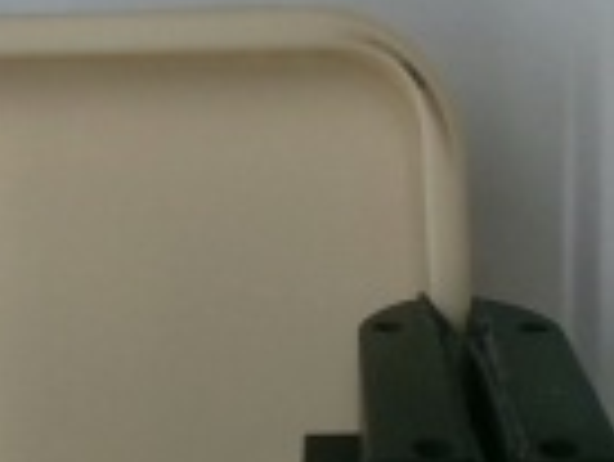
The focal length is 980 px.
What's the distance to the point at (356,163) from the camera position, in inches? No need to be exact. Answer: 4
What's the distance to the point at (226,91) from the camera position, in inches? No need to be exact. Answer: 4
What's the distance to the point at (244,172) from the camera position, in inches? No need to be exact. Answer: 4
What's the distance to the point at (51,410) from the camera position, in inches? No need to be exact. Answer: 5
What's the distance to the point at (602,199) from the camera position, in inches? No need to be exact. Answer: 5
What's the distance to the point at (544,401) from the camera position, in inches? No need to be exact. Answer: 3
